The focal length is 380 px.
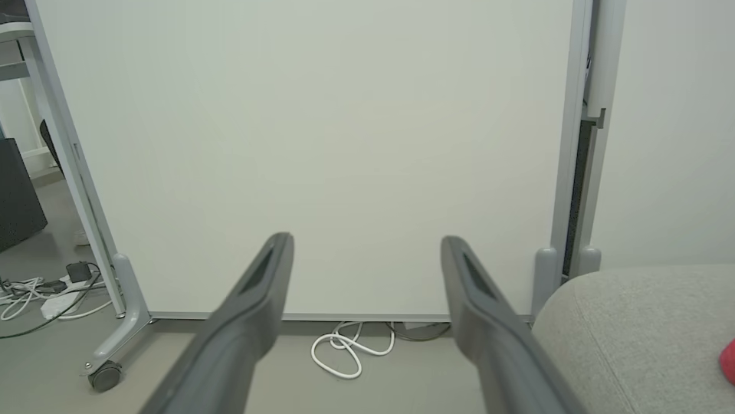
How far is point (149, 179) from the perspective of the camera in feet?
2.637

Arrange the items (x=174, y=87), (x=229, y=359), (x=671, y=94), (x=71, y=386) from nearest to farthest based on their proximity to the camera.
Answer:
(x=229, y=359)
(x=671, y=94)
(x=174, y=87)
(x=71, y=386)

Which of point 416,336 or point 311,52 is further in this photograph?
point 416,336

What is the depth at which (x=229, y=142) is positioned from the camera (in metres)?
0.749

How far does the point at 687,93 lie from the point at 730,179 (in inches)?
7.24

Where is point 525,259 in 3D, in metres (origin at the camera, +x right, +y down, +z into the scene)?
(0.318, 0.107, 0.752)

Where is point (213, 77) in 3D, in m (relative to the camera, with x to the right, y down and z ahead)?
(-0.287, -0.240, 0.707)

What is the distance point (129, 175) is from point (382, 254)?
56.8cm

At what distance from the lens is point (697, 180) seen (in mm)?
649

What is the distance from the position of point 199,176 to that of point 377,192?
0.371m

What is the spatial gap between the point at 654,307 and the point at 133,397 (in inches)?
37.02

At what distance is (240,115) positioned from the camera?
72.7 cm

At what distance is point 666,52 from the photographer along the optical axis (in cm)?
59.0

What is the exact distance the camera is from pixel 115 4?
68.4 cm

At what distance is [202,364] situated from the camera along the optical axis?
0.062m

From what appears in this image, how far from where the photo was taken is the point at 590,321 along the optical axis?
0.382 m

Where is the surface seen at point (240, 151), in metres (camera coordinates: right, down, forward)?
(-0.254, -0.109, 0.752)

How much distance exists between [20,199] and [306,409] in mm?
1994

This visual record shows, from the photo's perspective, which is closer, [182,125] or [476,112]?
[476,112]

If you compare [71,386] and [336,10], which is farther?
[71,386]

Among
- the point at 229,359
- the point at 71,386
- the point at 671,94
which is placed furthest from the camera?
the point at 71,386

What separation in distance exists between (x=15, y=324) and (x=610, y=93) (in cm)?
161.5

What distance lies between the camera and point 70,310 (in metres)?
1.115
